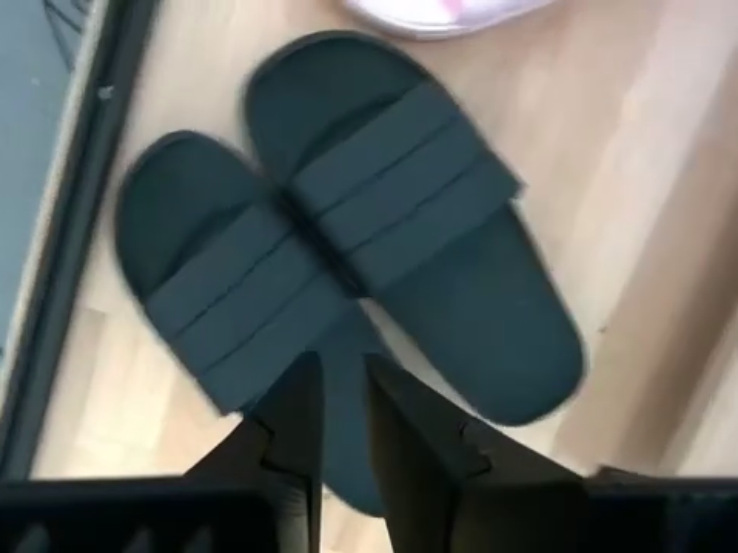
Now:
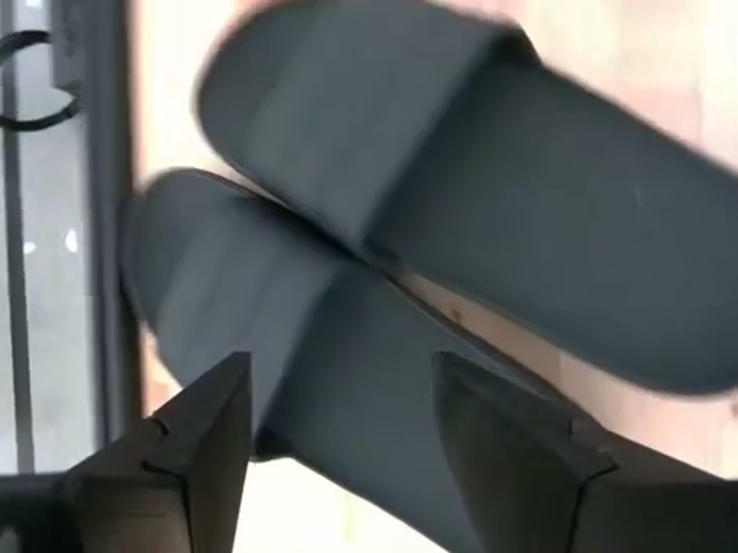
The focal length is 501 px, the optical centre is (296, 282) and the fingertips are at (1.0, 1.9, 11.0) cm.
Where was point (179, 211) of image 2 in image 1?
[202, 184]
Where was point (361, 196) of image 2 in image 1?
[394, 264]
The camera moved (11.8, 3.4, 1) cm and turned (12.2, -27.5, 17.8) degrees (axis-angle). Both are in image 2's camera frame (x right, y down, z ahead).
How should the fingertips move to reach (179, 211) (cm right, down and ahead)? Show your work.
In image 1: (202, 184)
Lens distortion: small
Without the rotation = (202, 184) rotated by (-12.2, 27.5, -17.8) degrees = (435, 287)
Shift in x = 435 - 179 = 256 px
Pixels from centre = 435 - 296 = 139 px
Depth = (focal length · move right - pixels from centre · move ahead) / shift = (501 · 11.8 - 139 · 1) / 256 = (5911.8 - 139) / 256 = 5772.8 / 256 = 22.6 cm
Right of the camera = (x - centre x) · depth / focal length = (179 - 296) · 22.6 / 501 = -5.3 cm
Down from the camera = (y - centre y) · depth / focal length = (211 - 282) · 22.6 / 501 = -3.2 cm
From the fingertips = (right, down, depth) - fingertips = (-5.3, -3.2, 22.6) - (1.0, 1.9, 11.0) = (-6.3, -5.1, 11.6) cm
Between the fingers? no
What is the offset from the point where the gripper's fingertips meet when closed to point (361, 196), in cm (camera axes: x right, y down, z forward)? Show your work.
In image 1: (394, 264)
Lens distortion: small
Without the rotation = (394, 264) rotated by (-12.2, 27.5, -17.8) degrees = (699, 299)
Shift in x = 699 - 361 = 338 px
Pixels from centre = 699 - 296 = 403 px
Depth = (focal length · move right - pixels from centre · move ahead) / shift = (501 · 11.8 - 403 · 1) / 338 = (5911.8 - 403) / 338 = 5508.8 / 338 = 16.3 cm
Right of the camera = (x - centre x) · depth / focal length = (361 - 296) · 16.3 / 501 = 2.1 cm
Down from the camera = (y - centre y) · depth / focal length = (196 - 282) · 16.3 / 501 = -2.8 cm
From the fingertips = (right, down, depth) - fingertips = (2.1, -2.8, 16.3) - (1.0, 1.9, 11.0) = (1.1, -4.7, 5.3) cm
Between the fingers? no
